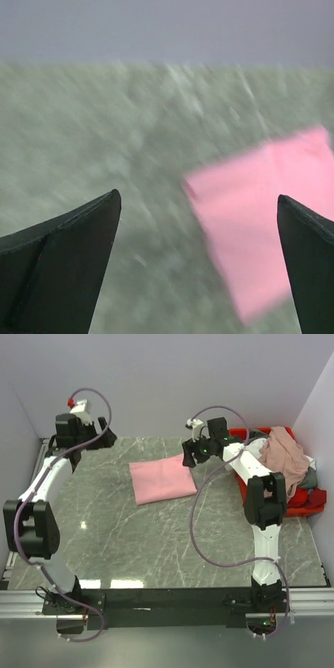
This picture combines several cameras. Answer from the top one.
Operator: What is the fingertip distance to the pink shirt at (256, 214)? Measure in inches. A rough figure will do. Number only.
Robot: 11
